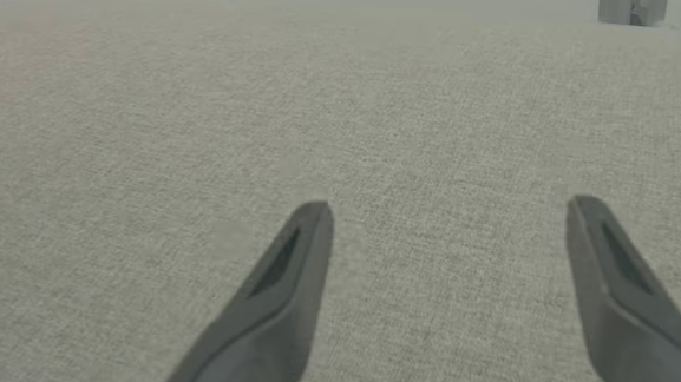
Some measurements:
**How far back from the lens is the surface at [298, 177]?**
The surface at [298, 177] lies at roughly 0.238 meters from the camera.

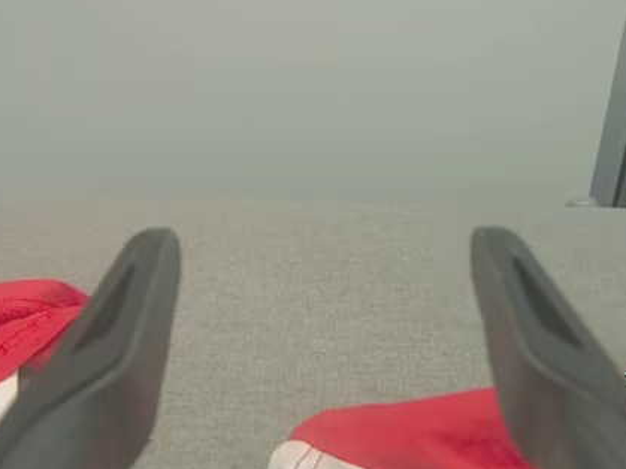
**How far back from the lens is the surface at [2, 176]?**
The surface at [2, 176] lies at roughly 0.819 meters from the camera.

